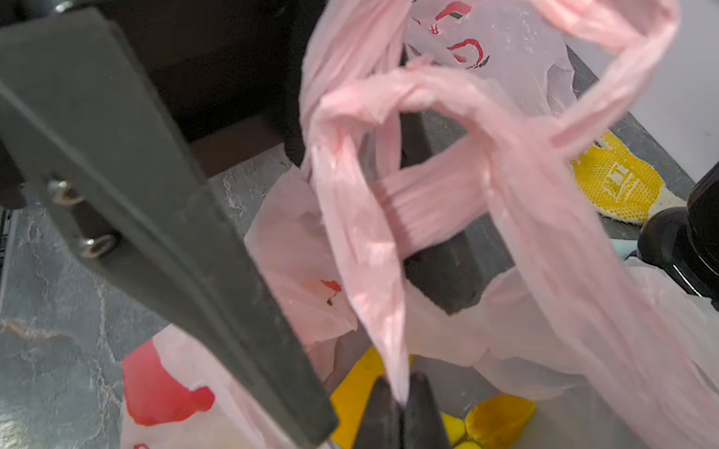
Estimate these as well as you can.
Of the point at (51, 48) and the point at (636, 149), is the latter farther from the camera?
Yes.
Any idea how far the point at (51, 48) is from the point at (323, 28)?
0.042 metres.
Is it the case that the point at (403, 352) lies farther from the camera than the point at (16, 240)?
No.
what is distance between the point at (629, 157) and the point at (403, 352)
0.571 metres.
Tell me how far into the scene the point at (323, 28) sits, measured from the camera.
0.081 metres.
If I'm looking through this camera, how far away is the point at (629, 157)?
0.547 metres.
Report the depth value at the point at (456, 425).
0.239 metres.
